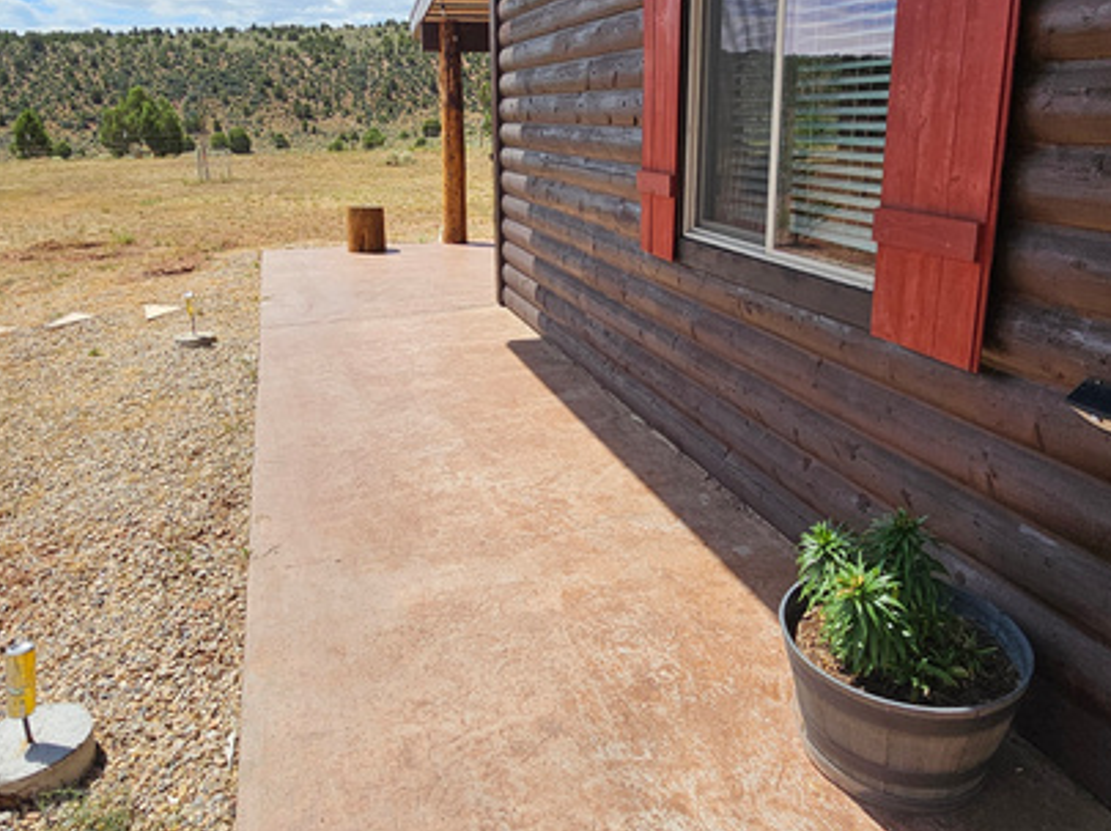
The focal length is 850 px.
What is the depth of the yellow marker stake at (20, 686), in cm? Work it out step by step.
Edges: (27, 640), (26, 743)
Actual size ~ 27.1 cm
Apparent size = sqrt((27 - 26)**2 + (743 - 640)**2) = 103 px
Distance from the camera = focal length * actual size / apparent size = 850 * 27.1 / 103 = 223.6 cm
